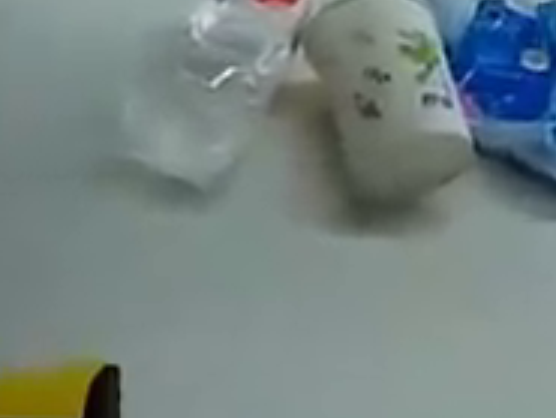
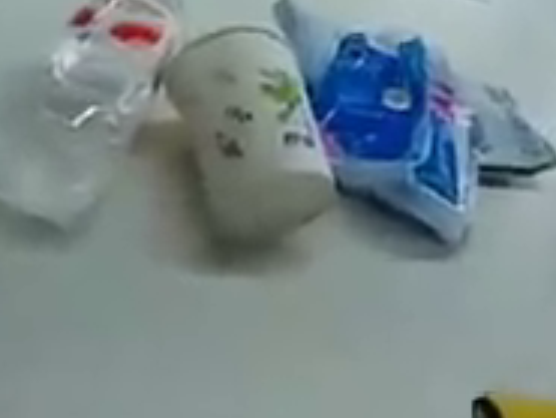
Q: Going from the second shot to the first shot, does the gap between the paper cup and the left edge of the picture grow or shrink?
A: grow
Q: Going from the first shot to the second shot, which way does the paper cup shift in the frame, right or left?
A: left
